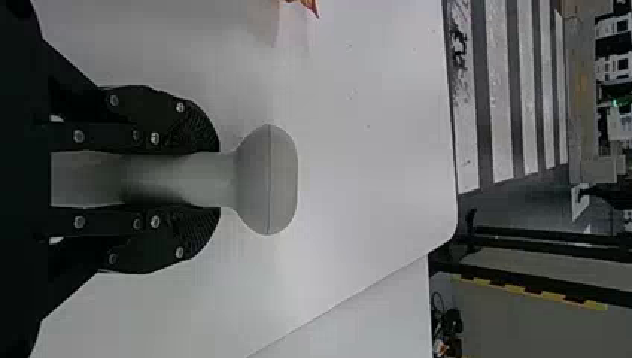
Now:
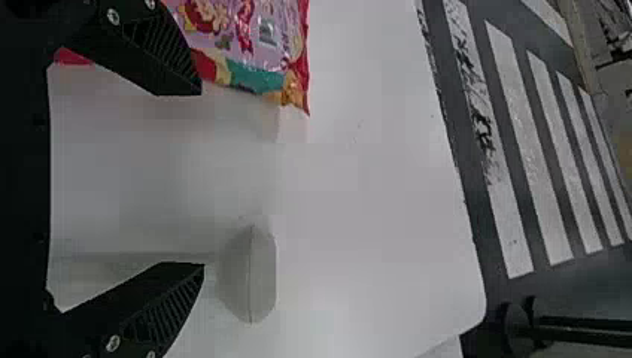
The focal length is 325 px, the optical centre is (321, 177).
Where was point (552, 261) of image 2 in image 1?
[495, 180]
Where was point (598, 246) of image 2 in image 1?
[535, 168]
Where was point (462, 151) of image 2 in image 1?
hidden
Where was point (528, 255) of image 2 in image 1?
[477, 174]
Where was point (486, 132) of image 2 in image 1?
[461, 50]
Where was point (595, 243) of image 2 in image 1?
[533, 166]
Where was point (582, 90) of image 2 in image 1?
[557, 12]
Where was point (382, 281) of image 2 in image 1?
[374, 201]
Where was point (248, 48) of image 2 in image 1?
out of view
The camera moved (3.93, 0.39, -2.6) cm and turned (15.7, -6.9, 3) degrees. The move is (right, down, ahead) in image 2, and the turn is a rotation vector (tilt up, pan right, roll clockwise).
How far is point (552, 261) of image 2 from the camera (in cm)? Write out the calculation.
Same point in image 1: (495, 180)
Lens distortion: small
Corrected for the turn = (495, 180) rotated by (-15.7, 6.9, -3) degrees = (560, 264)
Parallax in x = 560 − 552 = 8 px, too small to triangulate
Depth ≈ 254.5 cm
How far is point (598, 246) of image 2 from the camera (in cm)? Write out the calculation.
Same point in image 1: (535, 168)
Lens distortion: small
Corrected for the turn = (535, 168) rotated by (-15.7, 6.9, -3) degrees = (605, 248)
Parallax in x = 605 − 598 = 7 px, too small to triangulate
Depth ≈ 335.2 cm
